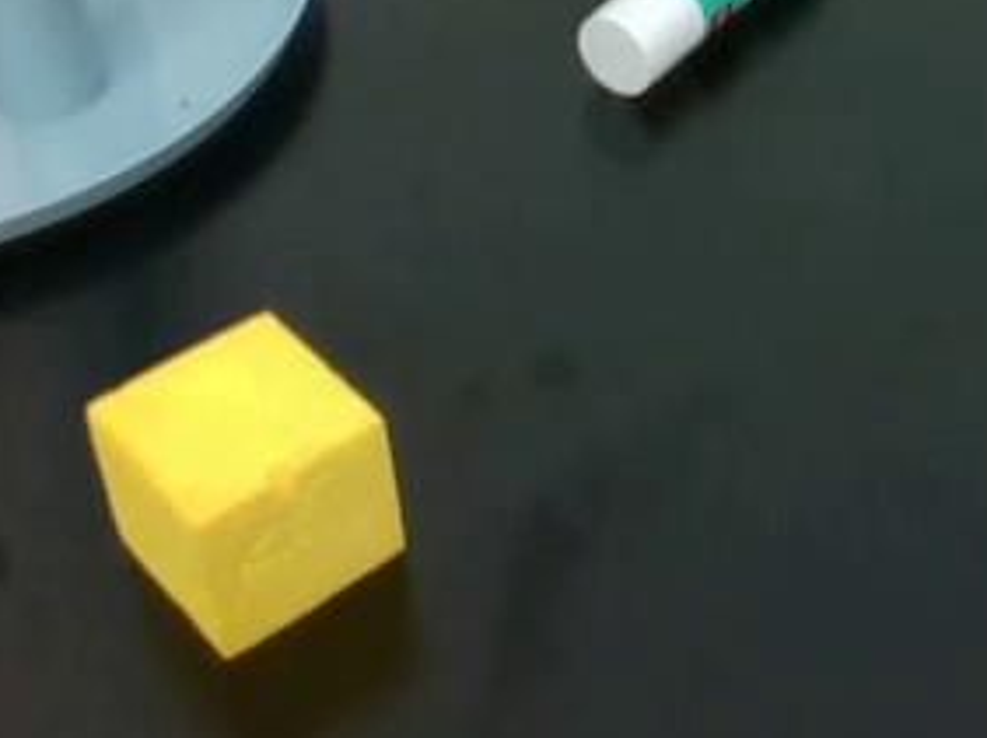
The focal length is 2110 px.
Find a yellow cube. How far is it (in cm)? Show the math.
Location: (243, 477)
Edge pixels: (174, 354), (328, 600)
Span in the image = √((328 − 174)² + (600 − 354)²) = 290 px
True span ≈ 4.9 cm
Depth = focal length × true span / span in the image = 2110 × 4.9 / 290 = 35.7 cm
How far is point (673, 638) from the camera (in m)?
0.352
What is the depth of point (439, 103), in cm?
46.3
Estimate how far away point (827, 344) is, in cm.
40.7
